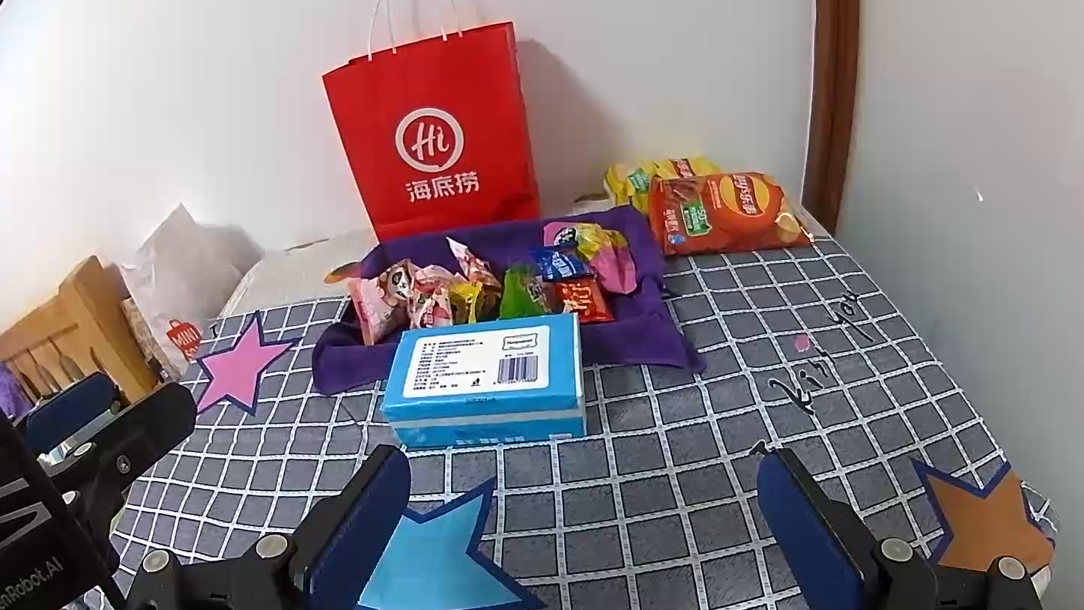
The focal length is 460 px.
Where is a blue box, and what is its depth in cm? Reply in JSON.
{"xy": [490, 381], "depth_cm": 33.3}
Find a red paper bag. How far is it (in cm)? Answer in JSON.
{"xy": [427, 116], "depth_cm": 47.4}
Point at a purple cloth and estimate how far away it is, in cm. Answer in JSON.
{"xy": [643, 333], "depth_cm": 39.7}
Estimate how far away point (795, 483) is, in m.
0.093
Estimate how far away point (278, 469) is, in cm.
34.2
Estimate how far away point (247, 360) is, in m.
0.460
